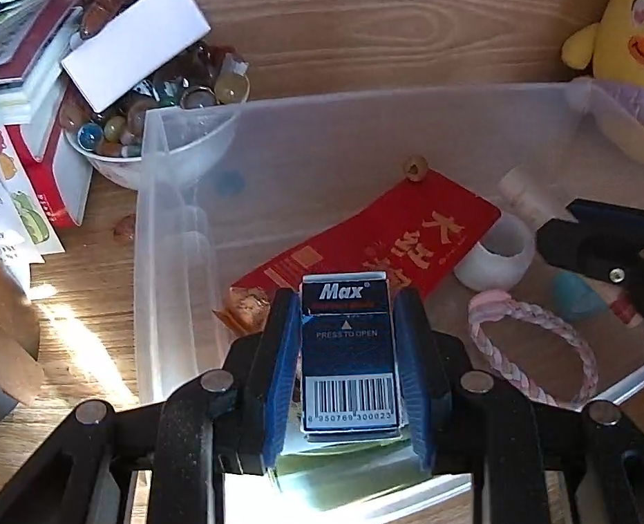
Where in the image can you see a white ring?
(502,249)

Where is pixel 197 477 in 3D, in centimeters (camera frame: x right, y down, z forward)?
(-2.0, 3.5, 6.1)

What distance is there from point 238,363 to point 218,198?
13.2 centimetres

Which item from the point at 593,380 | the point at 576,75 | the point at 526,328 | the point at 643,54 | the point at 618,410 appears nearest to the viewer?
the point at 618,410

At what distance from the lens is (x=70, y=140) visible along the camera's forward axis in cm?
19.0

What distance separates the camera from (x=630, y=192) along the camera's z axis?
20.3 cm

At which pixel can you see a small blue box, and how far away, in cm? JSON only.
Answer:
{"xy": [349, 357], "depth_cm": 11.5}

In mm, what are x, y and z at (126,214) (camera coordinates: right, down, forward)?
(-115, -24, 230)

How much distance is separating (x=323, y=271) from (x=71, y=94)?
16.5cm

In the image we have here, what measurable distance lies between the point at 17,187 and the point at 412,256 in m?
0.196

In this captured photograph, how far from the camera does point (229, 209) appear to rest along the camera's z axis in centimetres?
21.8

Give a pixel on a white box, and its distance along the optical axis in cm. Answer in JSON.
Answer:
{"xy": [135, 52], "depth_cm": 17.1}

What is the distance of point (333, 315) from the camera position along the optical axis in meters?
0.123

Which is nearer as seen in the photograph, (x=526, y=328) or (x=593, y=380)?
(x=593, y=380)

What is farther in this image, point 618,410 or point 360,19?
point 360,19

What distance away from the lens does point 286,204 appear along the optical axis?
223mm

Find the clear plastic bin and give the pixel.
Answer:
(183,246)

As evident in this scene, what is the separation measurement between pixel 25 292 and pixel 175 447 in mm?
177

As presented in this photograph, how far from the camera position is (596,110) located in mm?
212

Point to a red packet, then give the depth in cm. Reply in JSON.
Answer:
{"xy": [396, 230], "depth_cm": 19.8}

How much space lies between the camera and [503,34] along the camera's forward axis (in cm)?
28.8

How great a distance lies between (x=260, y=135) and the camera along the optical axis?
0.185m
